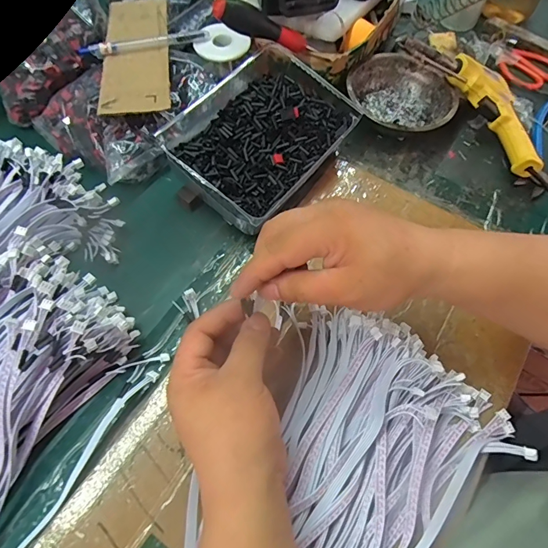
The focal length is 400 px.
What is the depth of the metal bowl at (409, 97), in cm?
48.7
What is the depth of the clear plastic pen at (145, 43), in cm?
45.8
